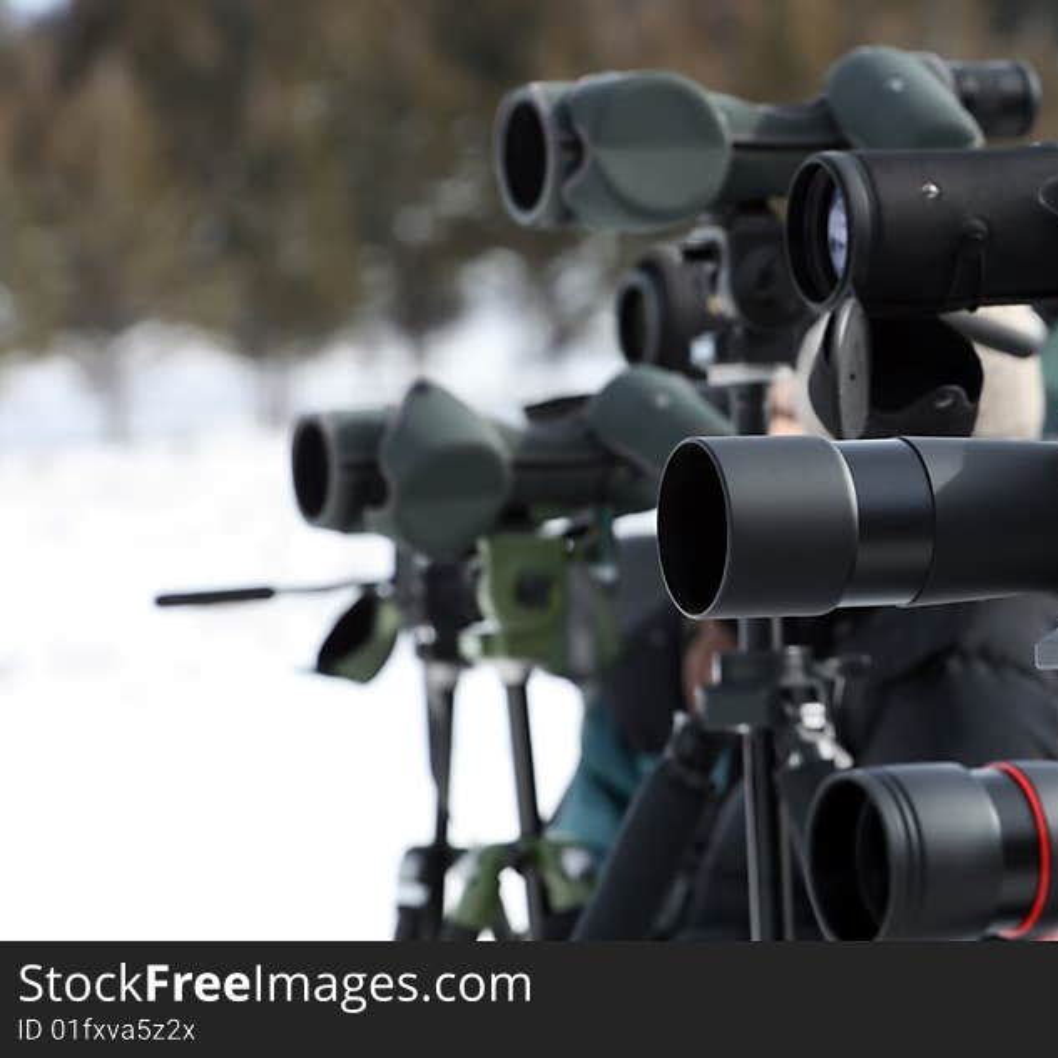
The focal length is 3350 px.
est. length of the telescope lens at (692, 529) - 0.09 m
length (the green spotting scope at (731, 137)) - 0.39 m
